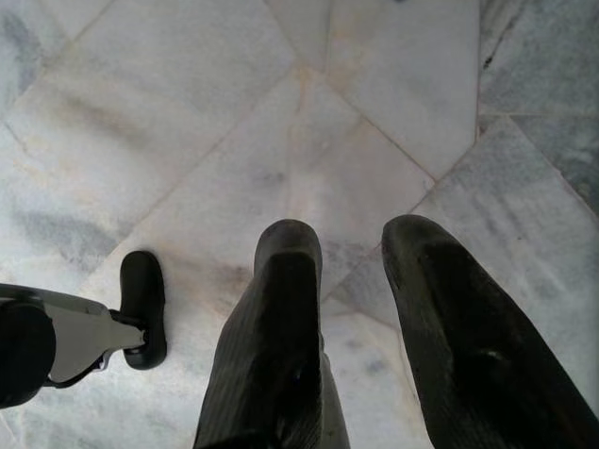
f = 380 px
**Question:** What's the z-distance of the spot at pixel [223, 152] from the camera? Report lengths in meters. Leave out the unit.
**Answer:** 0.652

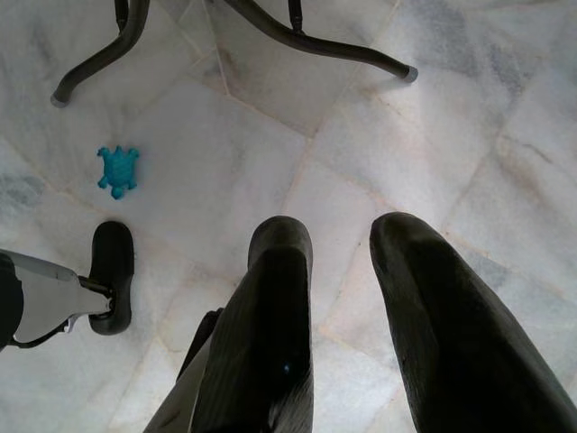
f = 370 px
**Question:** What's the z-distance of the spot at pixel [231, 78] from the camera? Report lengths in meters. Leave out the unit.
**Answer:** 0.646

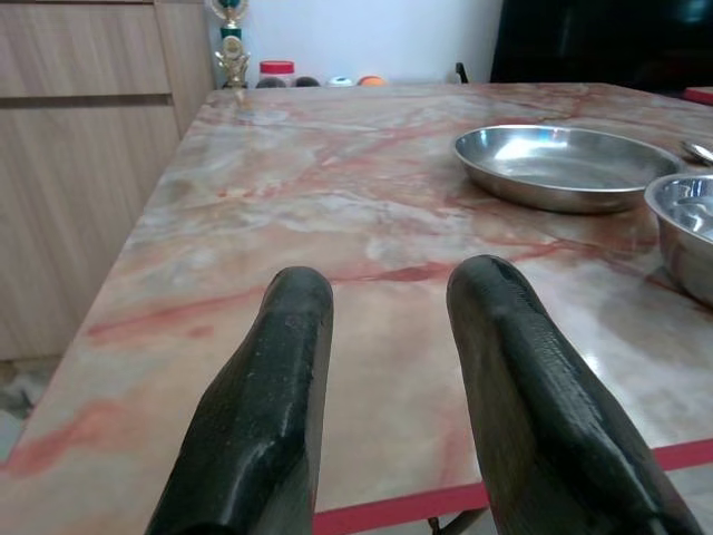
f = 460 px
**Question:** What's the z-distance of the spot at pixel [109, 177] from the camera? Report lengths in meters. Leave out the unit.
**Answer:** 0.942

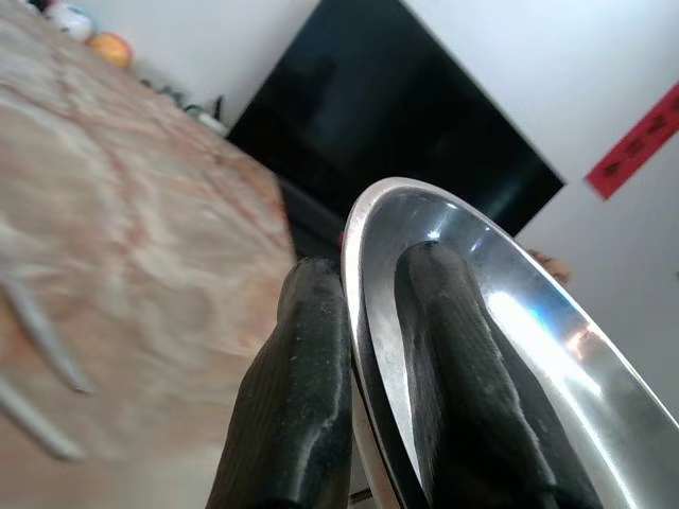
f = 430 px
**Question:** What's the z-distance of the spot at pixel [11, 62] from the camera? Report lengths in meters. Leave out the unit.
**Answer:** 0.476

